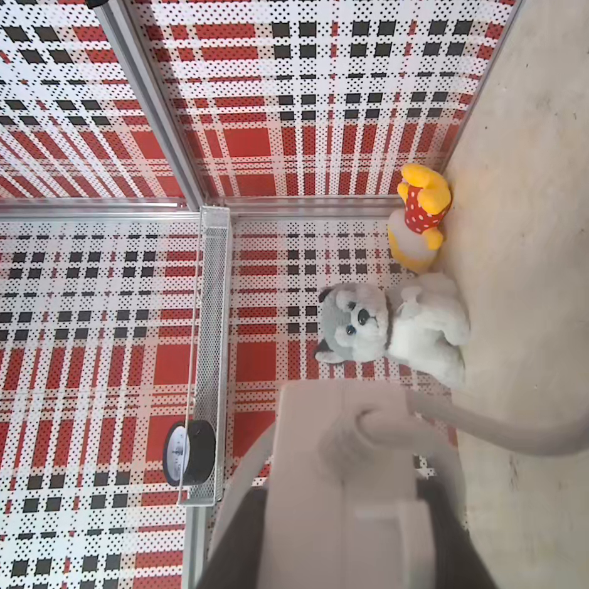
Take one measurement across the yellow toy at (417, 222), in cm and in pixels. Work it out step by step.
Physical span ≈ 16.8 cm
Endpoints: (406, 268), (431, 169)
Span in the image = √((431 - 406)² + (268 - 169)²) = 102 px
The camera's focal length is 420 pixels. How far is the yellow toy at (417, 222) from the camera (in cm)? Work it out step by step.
Distance from the camera = focal length · physical span / span in the image = 420 · 16.8 / 102 = 69.2 cm
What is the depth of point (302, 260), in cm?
84.8
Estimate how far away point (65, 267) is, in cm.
81.0
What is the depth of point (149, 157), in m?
0.73
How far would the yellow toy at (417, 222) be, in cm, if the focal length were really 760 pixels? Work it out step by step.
Distance from the camera = focal length · physical span / span in the image = 760 · 16.8 / 102 = 125.2 cm
